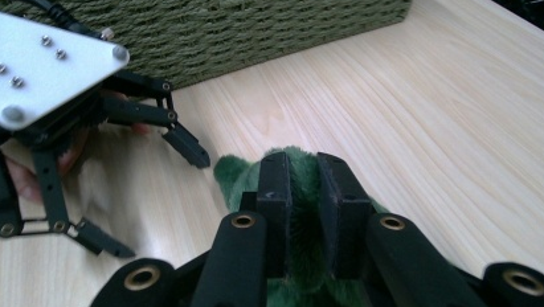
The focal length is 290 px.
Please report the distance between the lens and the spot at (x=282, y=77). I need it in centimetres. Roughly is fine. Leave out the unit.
30

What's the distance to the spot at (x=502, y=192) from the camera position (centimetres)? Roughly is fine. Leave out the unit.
23

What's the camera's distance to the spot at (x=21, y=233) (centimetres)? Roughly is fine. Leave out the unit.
16

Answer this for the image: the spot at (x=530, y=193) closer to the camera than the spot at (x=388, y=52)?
yes

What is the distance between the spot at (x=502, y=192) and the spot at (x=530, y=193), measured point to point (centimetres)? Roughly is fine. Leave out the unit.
2

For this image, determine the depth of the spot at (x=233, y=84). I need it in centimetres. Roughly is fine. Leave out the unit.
30

